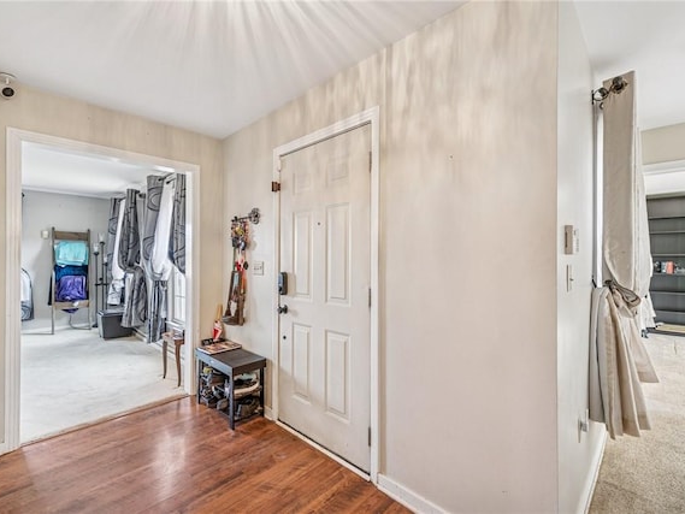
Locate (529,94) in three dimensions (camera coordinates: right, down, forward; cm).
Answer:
(77, -67, 137)

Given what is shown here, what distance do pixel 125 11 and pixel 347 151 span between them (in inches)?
50.9

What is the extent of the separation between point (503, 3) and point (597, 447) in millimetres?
2611

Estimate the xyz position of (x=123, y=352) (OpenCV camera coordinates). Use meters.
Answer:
(-3.01, 1.31, 4.66)

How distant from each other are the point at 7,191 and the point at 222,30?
1859 mm

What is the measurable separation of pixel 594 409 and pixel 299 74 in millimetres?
2675

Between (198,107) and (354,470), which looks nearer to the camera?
(354,470)

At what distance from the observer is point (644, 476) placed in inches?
78.7

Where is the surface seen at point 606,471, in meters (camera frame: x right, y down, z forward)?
(1.65, 1.34, 2.07)

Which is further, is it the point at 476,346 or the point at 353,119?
the point at 353,119

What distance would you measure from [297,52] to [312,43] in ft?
0.40

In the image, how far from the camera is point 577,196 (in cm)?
159

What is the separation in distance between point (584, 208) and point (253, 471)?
2.43m

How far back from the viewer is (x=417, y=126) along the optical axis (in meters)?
1.75

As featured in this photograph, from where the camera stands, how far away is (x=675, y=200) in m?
5.55

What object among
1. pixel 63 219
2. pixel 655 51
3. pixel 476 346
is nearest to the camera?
pixel 476 346

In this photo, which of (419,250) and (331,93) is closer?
(419,250)

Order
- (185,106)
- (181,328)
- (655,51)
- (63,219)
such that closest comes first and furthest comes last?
(655,51) < (185,106) < (181,328) < (63,219)

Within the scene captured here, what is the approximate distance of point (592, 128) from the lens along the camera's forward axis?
2.00 metres

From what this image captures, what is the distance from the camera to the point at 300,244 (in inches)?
97.8

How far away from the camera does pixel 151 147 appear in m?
2.95

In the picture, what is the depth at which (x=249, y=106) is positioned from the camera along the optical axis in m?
2.66

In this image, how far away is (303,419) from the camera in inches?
96.0
